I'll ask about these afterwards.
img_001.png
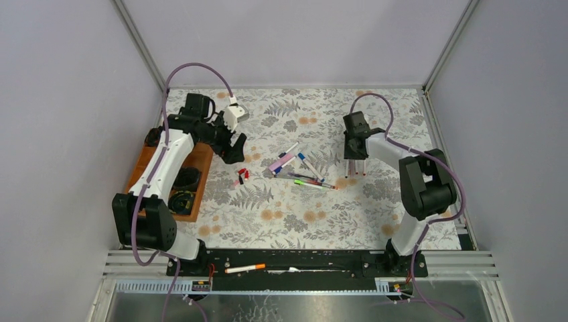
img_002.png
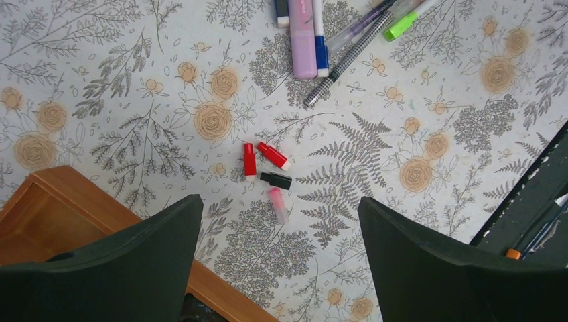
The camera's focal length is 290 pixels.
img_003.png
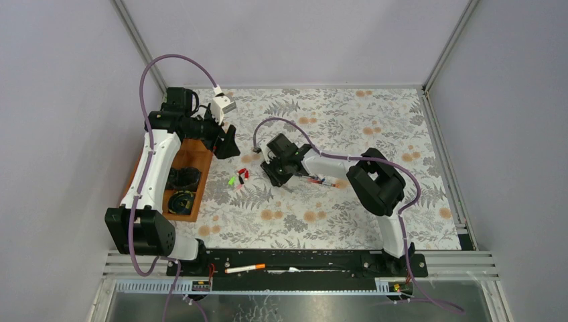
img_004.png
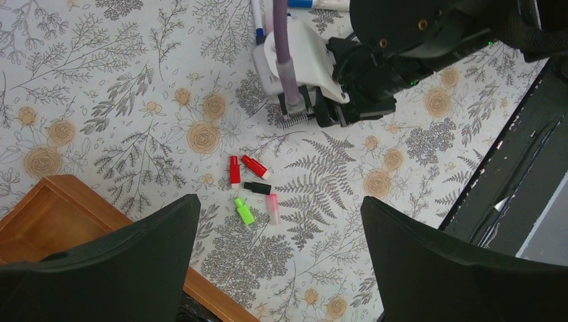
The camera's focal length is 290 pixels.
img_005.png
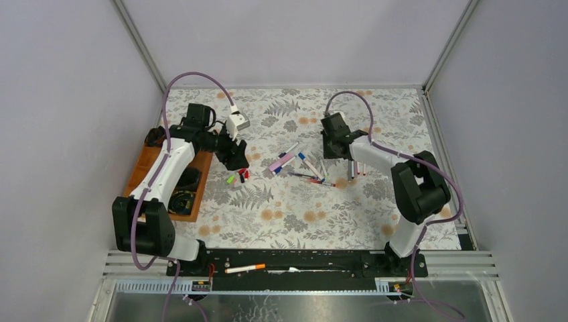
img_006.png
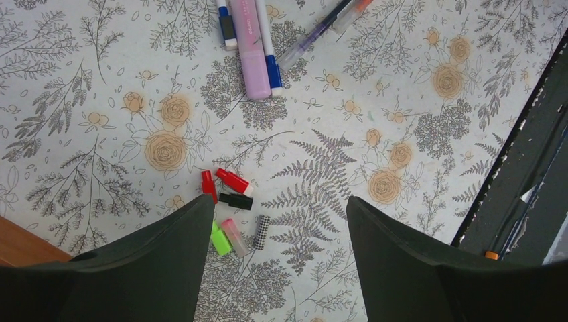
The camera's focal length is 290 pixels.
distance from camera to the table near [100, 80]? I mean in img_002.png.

Approx. 11.3 in

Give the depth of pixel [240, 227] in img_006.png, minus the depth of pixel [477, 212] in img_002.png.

-1.9 in

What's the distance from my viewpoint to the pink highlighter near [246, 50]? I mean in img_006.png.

Approx. 11.0 in

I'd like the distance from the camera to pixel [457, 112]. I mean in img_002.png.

Approx. 13.0 in

